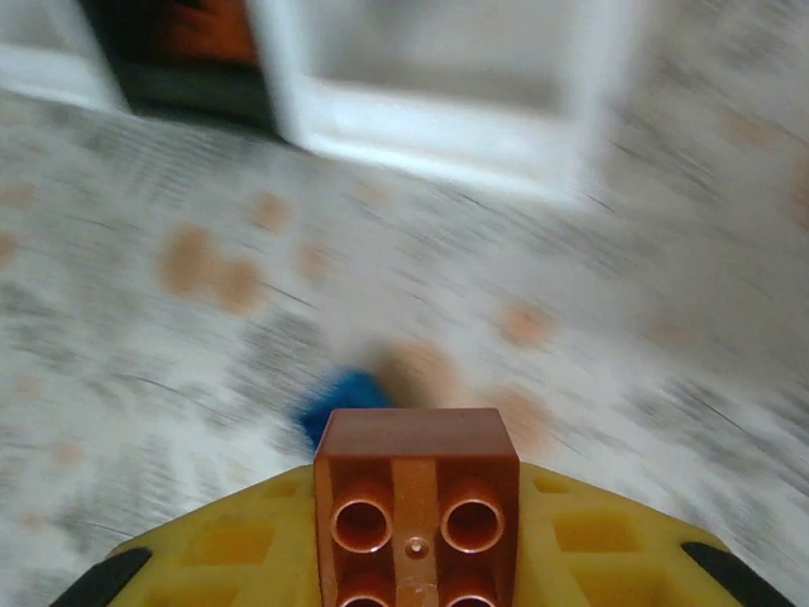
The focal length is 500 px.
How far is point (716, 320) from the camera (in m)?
0.165
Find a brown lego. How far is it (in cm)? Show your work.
Position in the image: (417, 487)
Edge pixels: (316, 507), (517, 507)
Span in the image = 517 − 316 = 201 px
Physical span ≈ 3.0 cm
Depth = focal length × physical span ÷ span in the image = 500 × 3.0 ÷ 201 = 7.5 cm
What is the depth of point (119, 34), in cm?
23.6
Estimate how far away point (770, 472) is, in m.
0.153
